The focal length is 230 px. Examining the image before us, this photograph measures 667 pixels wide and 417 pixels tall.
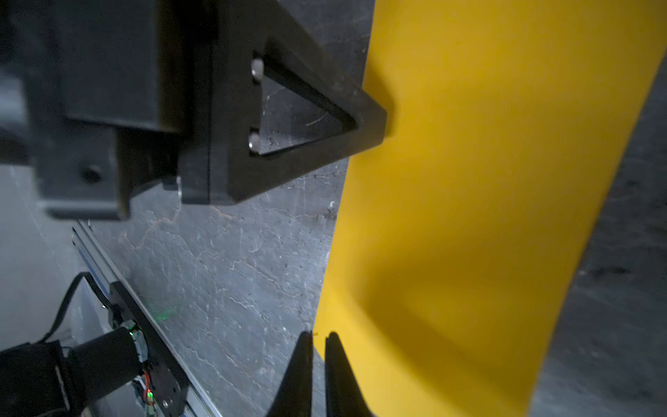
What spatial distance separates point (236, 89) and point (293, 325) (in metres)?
0.147

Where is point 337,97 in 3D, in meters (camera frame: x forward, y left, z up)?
(0.096, -0.007, 0.043)

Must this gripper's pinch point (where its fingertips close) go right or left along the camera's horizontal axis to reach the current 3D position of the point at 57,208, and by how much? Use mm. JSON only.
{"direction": "left", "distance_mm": 49}

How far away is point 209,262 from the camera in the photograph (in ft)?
0.705

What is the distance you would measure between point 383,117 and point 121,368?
14.65 inches

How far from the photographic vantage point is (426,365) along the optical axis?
114 millimetres

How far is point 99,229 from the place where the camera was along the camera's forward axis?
1.228 ft

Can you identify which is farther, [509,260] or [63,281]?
[63,281]

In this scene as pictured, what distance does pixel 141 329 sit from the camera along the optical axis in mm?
295

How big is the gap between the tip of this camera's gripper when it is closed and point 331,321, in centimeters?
5.3

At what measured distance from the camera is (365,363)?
0.133m

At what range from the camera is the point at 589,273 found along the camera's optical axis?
0.278 feet

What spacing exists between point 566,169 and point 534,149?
0.46 inches

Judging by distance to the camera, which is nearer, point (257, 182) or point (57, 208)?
point (57, 208)

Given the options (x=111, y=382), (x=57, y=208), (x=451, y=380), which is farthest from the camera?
(x=111, y=382)

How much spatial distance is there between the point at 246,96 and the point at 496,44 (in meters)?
0.098

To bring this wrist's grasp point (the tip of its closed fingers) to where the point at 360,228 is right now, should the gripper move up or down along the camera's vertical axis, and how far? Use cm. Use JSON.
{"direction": "up", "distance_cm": 4.0}

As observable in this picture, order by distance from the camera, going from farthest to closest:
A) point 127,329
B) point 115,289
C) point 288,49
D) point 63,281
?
point 63,281, point 115,289, point 127,329, point 288,49

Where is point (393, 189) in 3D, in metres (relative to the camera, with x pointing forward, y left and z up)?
(0.117, -0.037, 0.009)

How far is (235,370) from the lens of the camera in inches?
8.26

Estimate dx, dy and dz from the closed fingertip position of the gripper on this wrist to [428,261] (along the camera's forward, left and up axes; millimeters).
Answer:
(15, -52, 28)

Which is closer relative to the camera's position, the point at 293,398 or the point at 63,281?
the point at 293,398

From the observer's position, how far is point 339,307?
0.139 meters

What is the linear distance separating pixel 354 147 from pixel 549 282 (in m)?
0.090

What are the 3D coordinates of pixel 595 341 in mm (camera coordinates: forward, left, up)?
(86, -102, -45)

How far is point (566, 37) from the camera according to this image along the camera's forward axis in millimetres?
81

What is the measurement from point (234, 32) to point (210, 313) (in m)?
0.225
